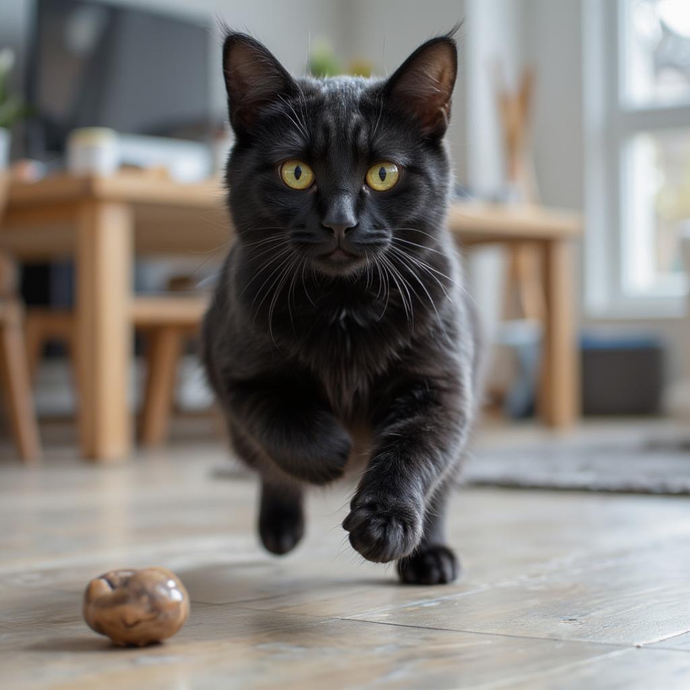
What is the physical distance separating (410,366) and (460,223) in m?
2.59

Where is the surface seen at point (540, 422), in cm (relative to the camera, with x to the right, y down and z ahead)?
(86, 34, 466)

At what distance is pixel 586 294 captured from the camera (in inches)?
235

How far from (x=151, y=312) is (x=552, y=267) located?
1866 mm

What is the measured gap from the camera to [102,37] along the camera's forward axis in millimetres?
4949

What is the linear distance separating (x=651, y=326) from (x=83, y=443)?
358 cm

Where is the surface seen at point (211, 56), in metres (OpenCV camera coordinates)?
(-0.70, -1.51, 5.55)

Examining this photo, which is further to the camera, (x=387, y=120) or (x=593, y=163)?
(x=593, y=163)

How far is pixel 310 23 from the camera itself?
20.4 ft

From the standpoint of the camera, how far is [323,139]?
1206 millimetres

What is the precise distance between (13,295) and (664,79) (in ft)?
12.7

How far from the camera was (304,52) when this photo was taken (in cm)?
621

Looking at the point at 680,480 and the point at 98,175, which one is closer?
the point at 680,480

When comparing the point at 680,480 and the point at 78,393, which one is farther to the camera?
the point at 78,393

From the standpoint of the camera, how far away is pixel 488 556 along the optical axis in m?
1.52

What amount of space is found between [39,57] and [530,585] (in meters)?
4.09

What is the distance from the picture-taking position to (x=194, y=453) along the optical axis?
3.50 meters

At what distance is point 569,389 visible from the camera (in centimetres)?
450

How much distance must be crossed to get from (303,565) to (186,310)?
2.25 m

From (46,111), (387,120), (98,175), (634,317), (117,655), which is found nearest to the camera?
(117,655)

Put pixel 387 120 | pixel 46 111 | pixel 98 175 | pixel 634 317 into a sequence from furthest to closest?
pixel 634 317 → pixel 46 111 → pixel 98 175 → pixel 387 120

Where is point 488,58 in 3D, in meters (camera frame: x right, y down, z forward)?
(0.79, -1.58, 5.87)

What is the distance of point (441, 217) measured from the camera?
4.40 feet
